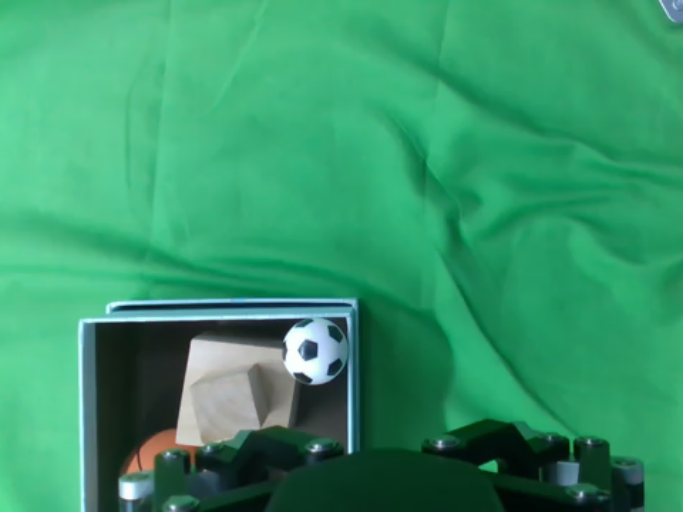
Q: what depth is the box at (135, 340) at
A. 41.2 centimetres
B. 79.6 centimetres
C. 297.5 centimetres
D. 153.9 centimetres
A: A.
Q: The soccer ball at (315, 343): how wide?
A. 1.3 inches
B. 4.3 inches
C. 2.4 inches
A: A.
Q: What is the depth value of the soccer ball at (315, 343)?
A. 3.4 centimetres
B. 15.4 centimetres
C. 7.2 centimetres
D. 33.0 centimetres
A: D.
